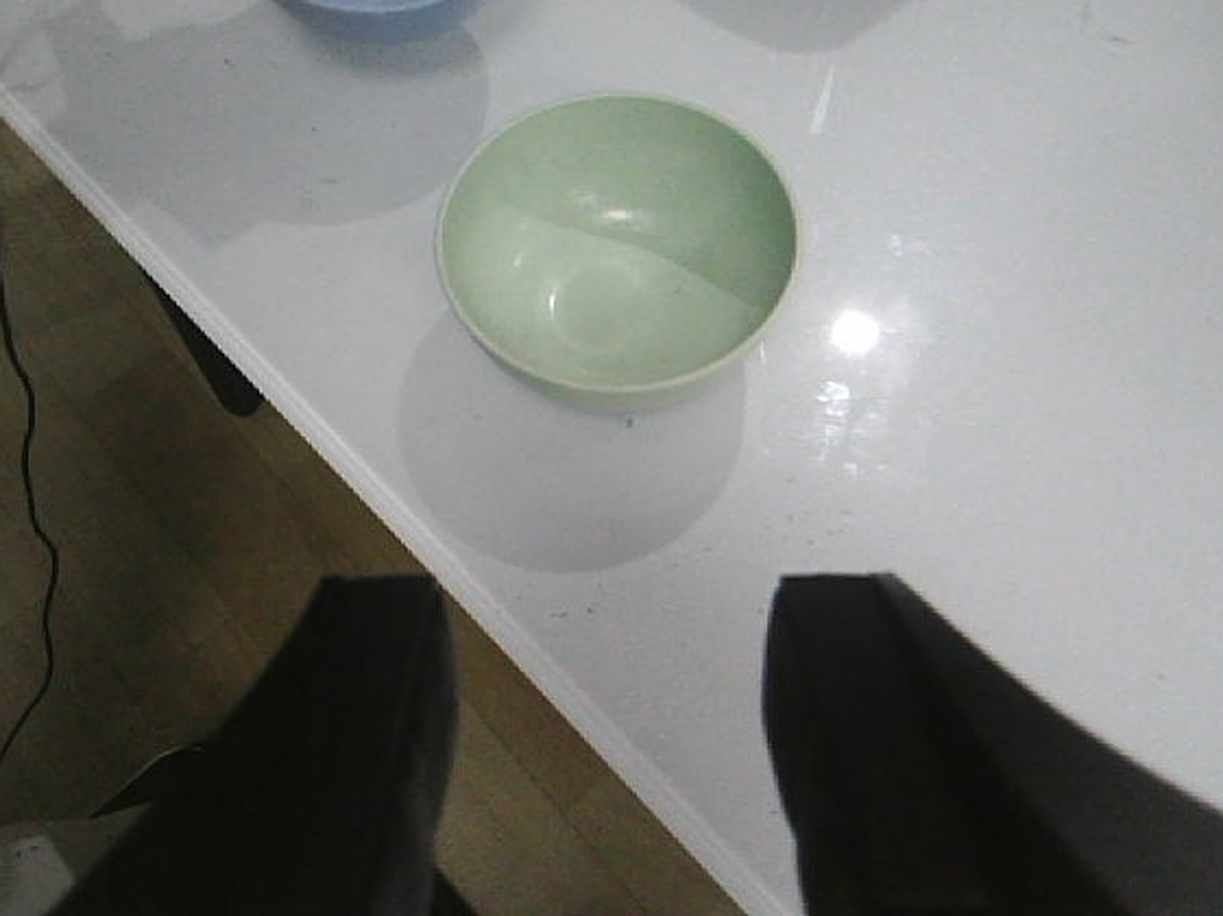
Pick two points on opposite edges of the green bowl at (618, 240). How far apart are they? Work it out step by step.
Physical span ≈ 12.7 cm
Opposite edges: (478, 153), (756, 338)
Apparent span = √((756 - 478)² + (338 - 153)²) = 334 px
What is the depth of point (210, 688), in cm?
114.6
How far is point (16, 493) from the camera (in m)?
1.256
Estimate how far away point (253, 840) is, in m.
0.075
